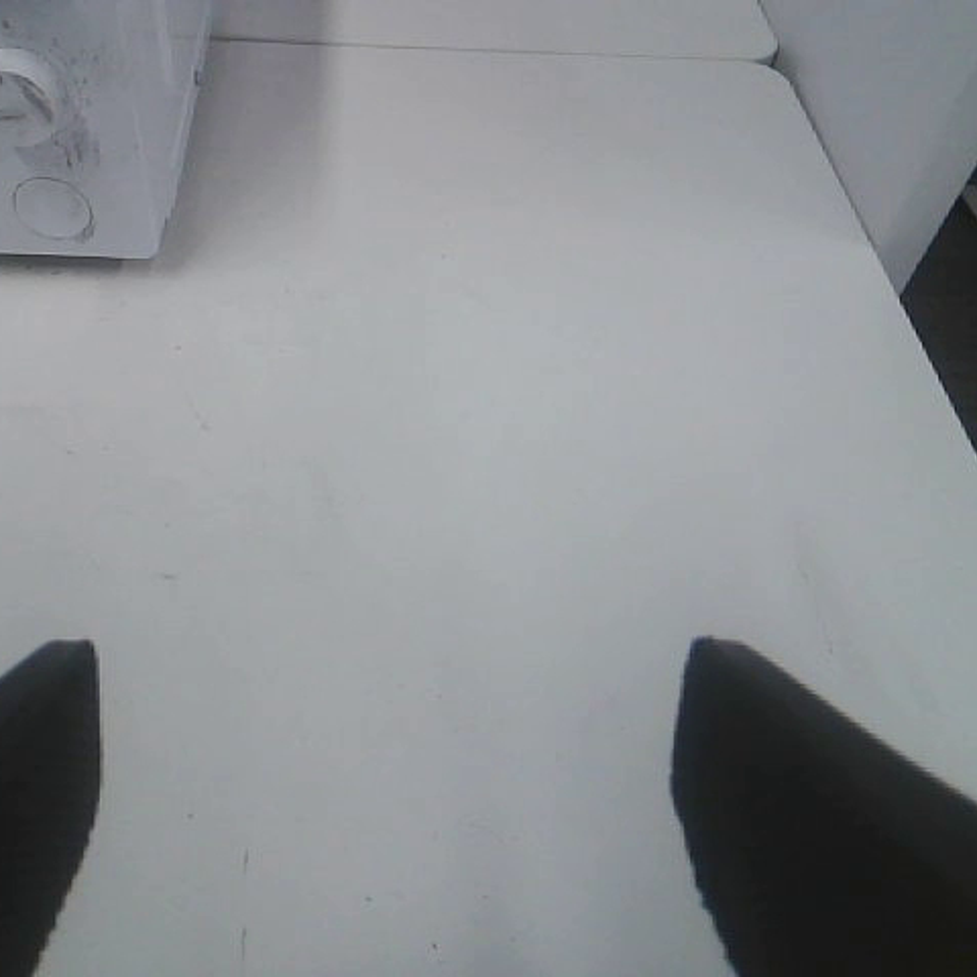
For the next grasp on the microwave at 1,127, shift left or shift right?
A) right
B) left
B
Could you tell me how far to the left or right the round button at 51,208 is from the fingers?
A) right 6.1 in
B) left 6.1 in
B
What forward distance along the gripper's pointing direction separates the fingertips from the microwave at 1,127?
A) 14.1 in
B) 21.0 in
A
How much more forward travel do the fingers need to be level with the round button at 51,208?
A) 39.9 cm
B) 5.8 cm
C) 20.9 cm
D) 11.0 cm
A
